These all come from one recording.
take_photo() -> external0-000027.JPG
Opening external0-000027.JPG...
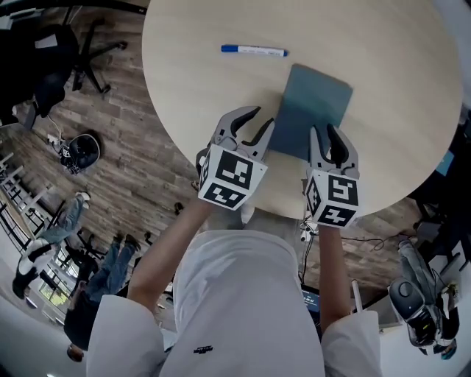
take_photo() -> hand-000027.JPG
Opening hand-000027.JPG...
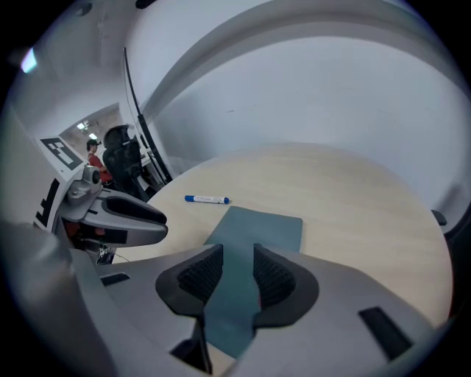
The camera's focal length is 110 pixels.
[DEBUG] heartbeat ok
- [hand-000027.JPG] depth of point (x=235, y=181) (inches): 14
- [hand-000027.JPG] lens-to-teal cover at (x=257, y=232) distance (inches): 7
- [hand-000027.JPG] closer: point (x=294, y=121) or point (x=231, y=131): point (x=294, y=121)
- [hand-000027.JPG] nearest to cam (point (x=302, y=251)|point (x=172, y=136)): point (x=302, y=251)
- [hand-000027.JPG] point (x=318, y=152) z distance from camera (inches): 17
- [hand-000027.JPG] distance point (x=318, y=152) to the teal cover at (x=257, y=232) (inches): 19
